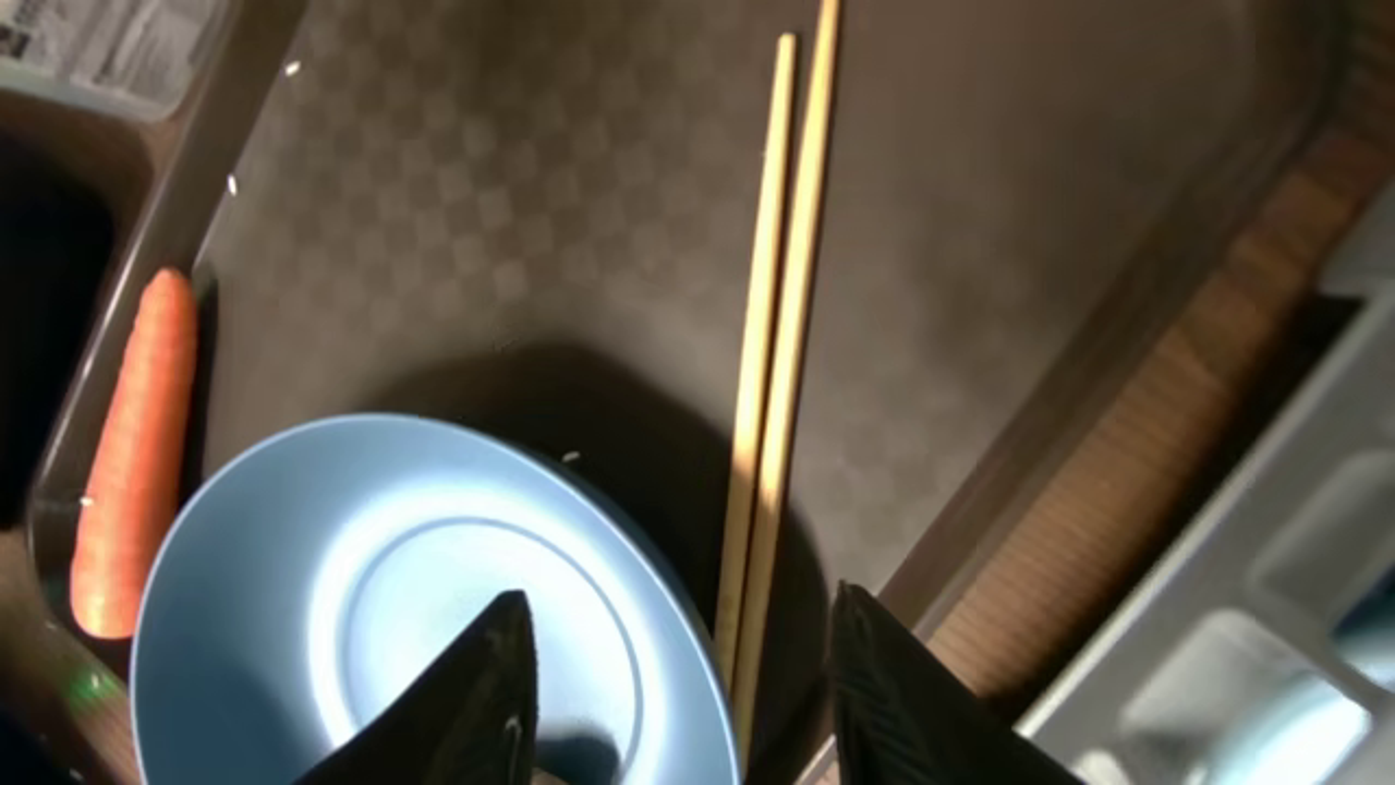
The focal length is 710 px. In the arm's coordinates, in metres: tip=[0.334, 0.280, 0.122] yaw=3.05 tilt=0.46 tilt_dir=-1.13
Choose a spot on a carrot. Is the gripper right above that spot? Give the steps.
Carrot: at (134, 480)
Spot straight below the gripper: (791, 488)
Gap right in the picture ≈ -0.238 m
Gap up in the picture ≈ -0.008 m
Picture right, in the arm's axes = (cos(yaw), sin(yaw)) = (cos(3.05), sin(3.05)) = (-0.996, 0.091)
Picture up, in the arm's axes = (-sin(yaw), cos(yaw)) = (-0.091, -0.996)
Move = gap right × picture right + gap up × picture up = -0.238 × (-0.996, 0.091) + (-0.008) × (-0.091, -0.996) = (0.238, -0.014) m
Goal = tip + move = (0.334, 0.280) + (0.238, -0.014) = (0.572, 0.266) m
Distance to move = √(0.238² + (-0.014)²) = 0.238 m
Lined up (within 0.02 m)? 0.238 ≥ 0.02, so no
